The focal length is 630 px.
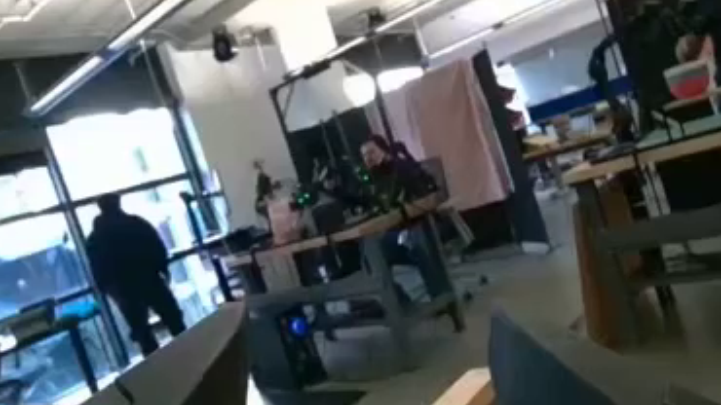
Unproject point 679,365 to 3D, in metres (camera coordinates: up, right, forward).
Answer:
(-0.627, 1.220, 2.483)

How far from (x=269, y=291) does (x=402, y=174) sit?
976mm

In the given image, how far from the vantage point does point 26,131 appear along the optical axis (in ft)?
14.582

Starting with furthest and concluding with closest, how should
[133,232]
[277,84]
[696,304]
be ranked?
1. [277,84]
2. [133,232]
3. [696,304]

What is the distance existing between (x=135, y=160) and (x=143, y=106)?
0.450 meters

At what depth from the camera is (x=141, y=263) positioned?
13.110ft

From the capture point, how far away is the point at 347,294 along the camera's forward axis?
129.39 inches

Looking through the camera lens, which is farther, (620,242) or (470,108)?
(470,108)

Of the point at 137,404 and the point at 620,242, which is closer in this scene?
the point at 137,404

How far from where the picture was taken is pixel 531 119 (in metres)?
4.625

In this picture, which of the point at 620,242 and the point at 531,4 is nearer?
the point at 620,242

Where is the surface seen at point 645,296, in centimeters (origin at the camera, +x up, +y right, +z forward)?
(-49.8, 148.6, 339.3)

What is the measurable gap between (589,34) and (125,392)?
508.0cm

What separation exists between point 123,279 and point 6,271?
85.9 centimetres

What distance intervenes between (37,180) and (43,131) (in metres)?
0.376

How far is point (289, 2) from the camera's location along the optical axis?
5.166 m

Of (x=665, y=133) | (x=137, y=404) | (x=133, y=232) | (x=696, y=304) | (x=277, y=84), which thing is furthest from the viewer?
(x=277, y=84)

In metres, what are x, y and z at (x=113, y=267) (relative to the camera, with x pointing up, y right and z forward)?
(-0.415, -1.569, 3.952)

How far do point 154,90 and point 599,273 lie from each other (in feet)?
12.032

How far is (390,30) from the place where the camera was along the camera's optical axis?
525.5cm

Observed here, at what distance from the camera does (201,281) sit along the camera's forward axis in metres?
4.804

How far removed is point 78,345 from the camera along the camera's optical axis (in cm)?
378.2

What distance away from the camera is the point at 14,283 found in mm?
4091
